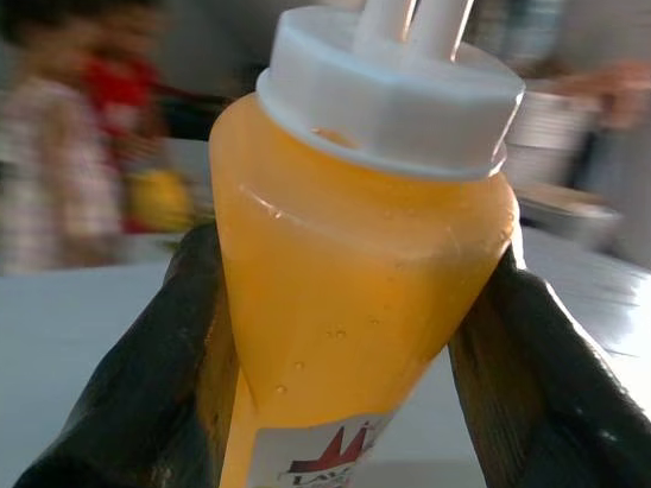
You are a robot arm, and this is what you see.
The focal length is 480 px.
Tell me how far into the scene the orange sauce bottle seen at (342, 311) sits, measured from the camera.
(A) 0.03 metres
(B) 0.07 metres

(B)

Can you tell if the surface at (222, 132) is closer to the camera than the surface at (69, 139)?
(A) Yes
(B) No

(A)

the depth at the surface at (461, 134)?
(A) 0.13 metres
(B) 0.06 metres
(C) 0.03 metres
(D) 0.01 metres

(B)

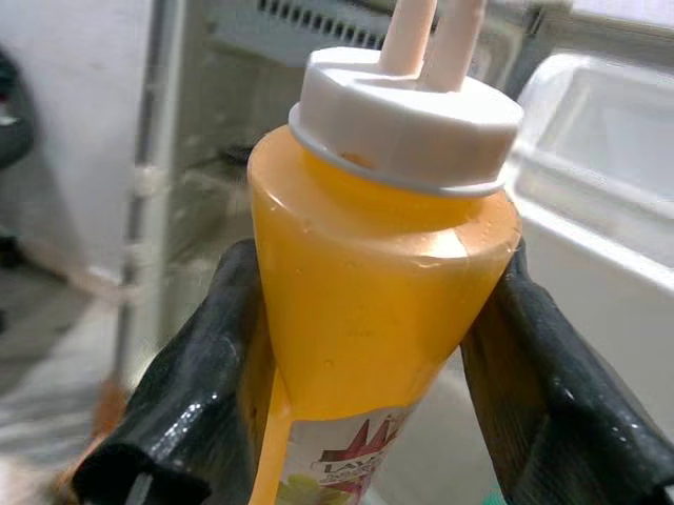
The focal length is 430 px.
Tell me how far into the scene the white cap seen at (405, 121) sits, measured from the camera.
(A) 0.05 metres
(B) 0.03 metres

(A)

Can you tell if the surface at (521, 67) is closer to the camera than the surface at (258, 182)?
(A) Yes
(B) No

(B)

the depth at the yellow squeeze bottle seen at (369, 305)?
(A) 0.12 metres
(B) 0.06 metres

(B)

